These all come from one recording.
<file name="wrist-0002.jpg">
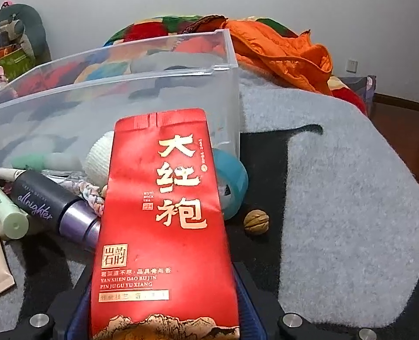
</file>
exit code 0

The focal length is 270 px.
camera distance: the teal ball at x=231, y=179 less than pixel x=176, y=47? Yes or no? yes
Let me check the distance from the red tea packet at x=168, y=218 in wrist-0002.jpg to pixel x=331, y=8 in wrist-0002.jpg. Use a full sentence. The vector from the red tea packet at x=168, y=218 in wrist-0002.jpg to pixel x=331, y=8 in wrist-0002.jpg has a length of 1967 millimetres.
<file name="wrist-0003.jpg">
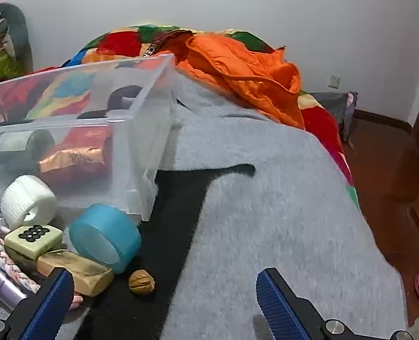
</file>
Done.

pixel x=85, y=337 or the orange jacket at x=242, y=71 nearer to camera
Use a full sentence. Measured from the camera, the closer of pixel x=85, y=337 and the orange jacket at x=242, y=71 is pixel x=85, y=337.
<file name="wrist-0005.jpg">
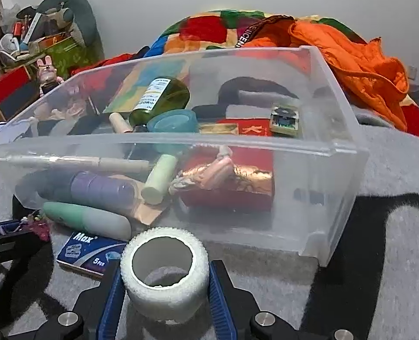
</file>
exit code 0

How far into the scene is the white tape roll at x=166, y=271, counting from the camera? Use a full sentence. The range from the camera to the white tape roll at x=166, y=271 is 128 millimetres.
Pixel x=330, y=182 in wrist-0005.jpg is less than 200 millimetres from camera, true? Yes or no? yes
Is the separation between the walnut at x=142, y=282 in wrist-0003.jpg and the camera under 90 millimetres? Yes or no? no
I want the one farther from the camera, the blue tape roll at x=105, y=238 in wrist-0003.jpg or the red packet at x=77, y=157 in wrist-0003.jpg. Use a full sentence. Of the two, the blue tape roll at x=105, y=238 in wrist-0003.jpg and the red packet at x=77, y=157 in wrist-0003.jpg, the farther is the red packet.
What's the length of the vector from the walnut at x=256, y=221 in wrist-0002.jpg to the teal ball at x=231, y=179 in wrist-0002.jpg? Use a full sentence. Between the walnut at x=256, y=221 in wrist-0002.jpg and the teal ball at x=231, y=179 in wrist-0002.jpg, the distance is 26 millimetres.
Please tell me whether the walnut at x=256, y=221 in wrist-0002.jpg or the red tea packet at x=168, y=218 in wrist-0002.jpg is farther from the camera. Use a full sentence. Depth comparison of the walnut at x=256, y=221 in wrist-0002.jpg and the red tea packet at x=168, y=218 in wrist-0002.jpg: the farther is the walnut.
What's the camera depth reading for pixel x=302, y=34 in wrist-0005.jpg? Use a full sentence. Looking through the camera, pixel x=302, y=34 in wrist-0005.jpg is about 430 millimetres away.
